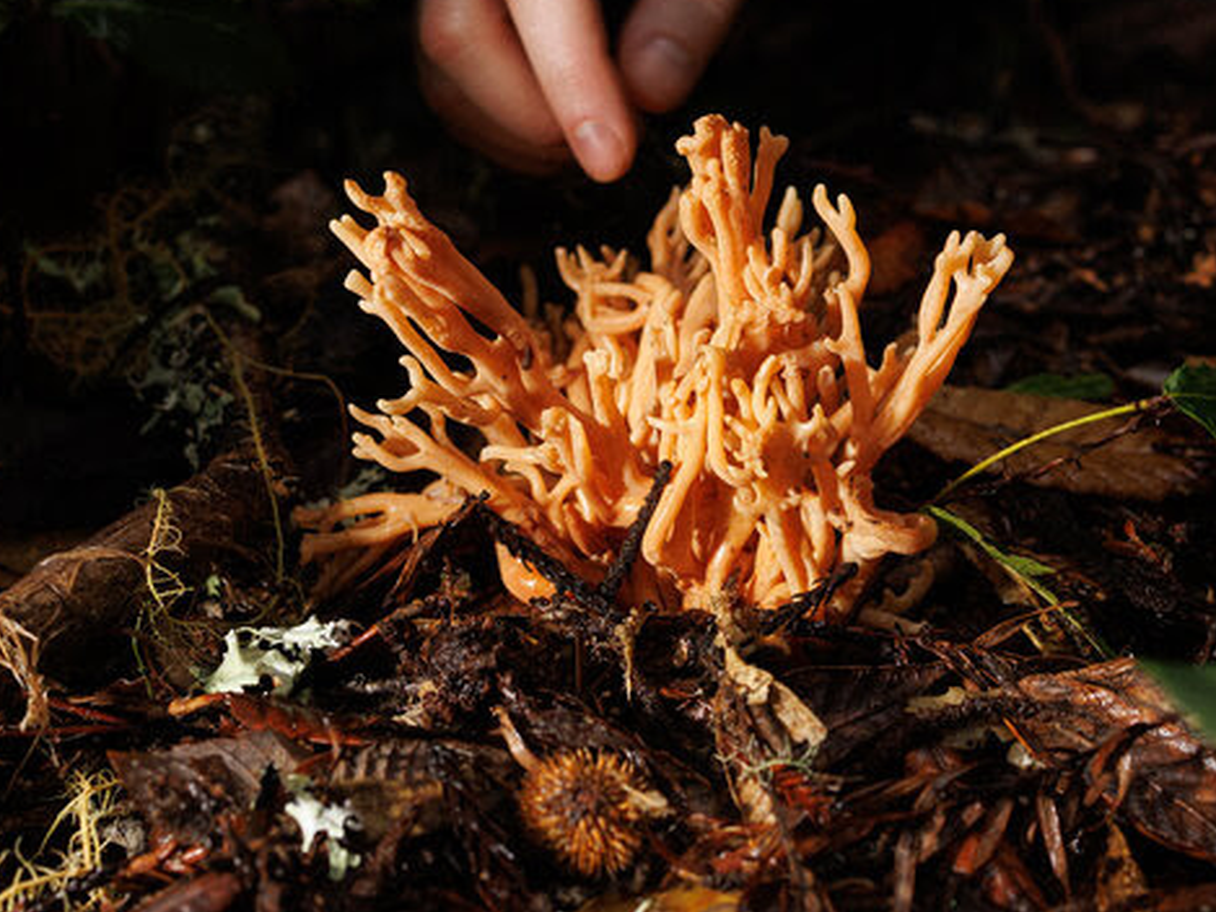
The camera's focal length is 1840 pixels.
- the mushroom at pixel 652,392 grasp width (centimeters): 11.3
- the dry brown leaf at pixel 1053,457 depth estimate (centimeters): 37.9
